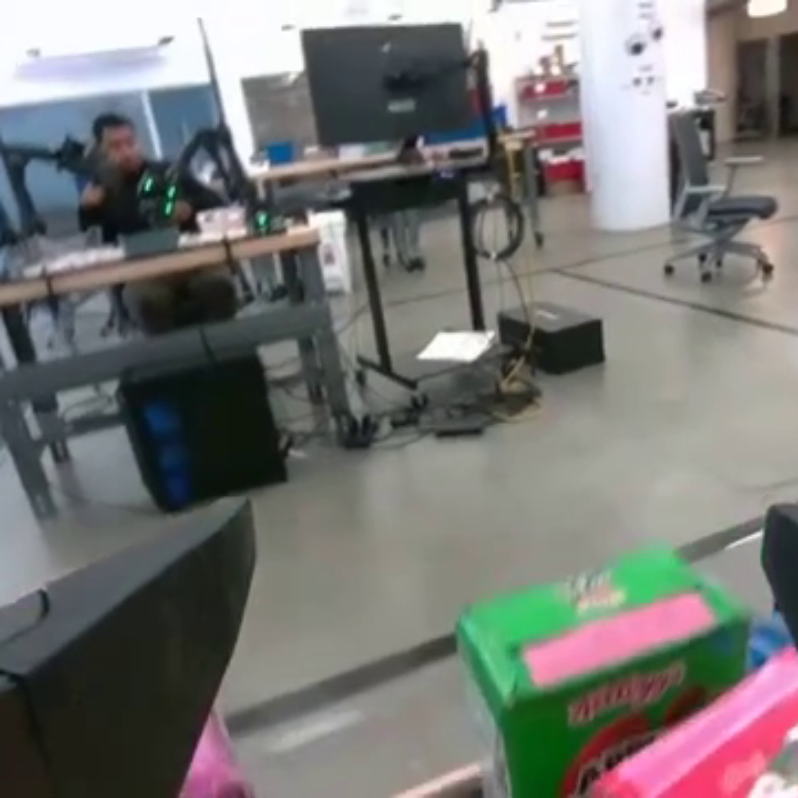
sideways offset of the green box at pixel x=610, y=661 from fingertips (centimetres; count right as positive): +3.2
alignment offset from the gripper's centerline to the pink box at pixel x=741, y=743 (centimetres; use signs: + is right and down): (+5.3, +6.5)
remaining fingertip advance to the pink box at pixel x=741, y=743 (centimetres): 2.3
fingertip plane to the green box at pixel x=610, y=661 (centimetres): 5.7
